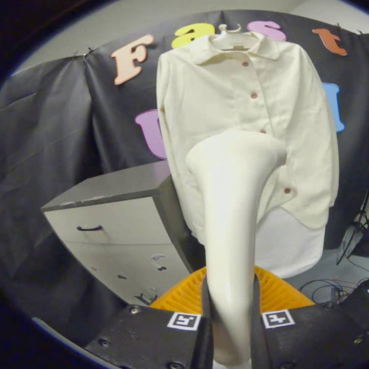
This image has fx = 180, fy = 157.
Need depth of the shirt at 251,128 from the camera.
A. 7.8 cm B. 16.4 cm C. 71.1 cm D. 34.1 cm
D. 34.1 cm
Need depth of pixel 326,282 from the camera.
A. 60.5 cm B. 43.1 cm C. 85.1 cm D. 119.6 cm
C. 85.1 cm
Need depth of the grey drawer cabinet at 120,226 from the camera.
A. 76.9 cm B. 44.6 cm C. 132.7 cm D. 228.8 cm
B. 44.6 cm
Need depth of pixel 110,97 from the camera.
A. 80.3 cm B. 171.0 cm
A. 80.3 cm
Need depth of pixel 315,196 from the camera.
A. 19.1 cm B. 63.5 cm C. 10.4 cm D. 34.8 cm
D. 34.8 cm
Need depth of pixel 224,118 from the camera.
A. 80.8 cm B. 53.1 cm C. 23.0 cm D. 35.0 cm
D. 35.0 cm
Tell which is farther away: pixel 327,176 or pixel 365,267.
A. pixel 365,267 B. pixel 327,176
A. pixel 365,267
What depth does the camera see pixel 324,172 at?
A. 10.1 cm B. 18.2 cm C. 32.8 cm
C. 32.8 cm
